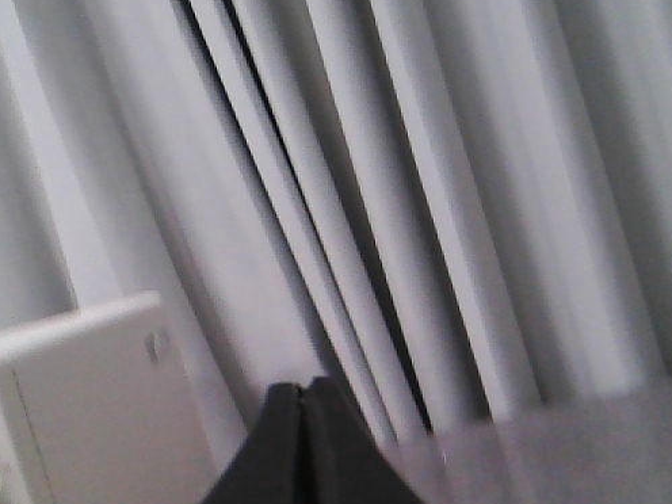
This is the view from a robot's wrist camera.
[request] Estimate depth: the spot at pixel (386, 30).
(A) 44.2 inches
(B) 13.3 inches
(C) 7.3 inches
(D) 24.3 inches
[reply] (D) 24.3 inches
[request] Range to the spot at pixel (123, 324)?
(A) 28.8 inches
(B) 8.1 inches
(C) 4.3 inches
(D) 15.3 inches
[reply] (D) 15.3 inches
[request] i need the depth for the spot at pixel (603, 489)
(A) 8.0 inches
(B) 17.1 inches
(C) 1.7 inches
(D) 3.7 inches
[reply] (B) 17.1 inches
